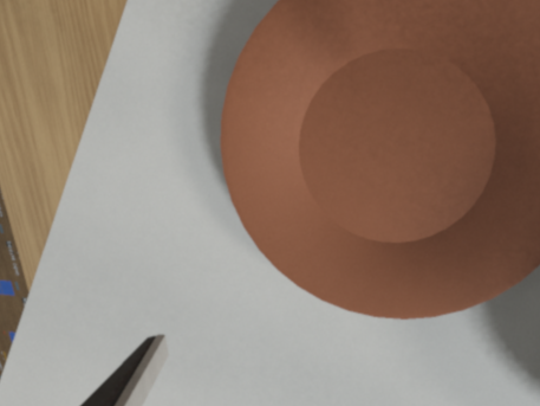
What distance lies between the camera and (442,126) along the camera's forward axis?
0.533ft

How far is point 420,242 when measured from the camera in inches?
6.99

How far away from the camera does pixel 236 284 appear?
222 mm

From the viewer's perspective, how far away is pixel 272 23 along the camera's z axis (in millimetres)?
164

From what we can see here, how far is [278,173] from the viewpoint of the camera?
0.613ft

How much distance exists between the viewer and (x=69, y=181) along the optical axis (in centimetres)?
24.0

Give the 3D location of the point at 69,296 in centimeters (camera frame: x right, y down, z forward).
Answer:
(-12.3, 5.8, 26.5)

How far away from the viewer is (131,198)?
0.751 feet

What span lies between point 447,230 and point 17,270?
4.968 ft

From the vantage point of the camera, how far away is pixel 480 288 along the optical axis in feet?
0.536

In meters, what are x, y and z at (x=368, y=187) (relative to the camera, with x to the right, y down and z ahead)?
(0.044, -0.007, 0.180)

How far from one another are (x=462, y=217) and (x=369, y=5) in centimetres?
9.4
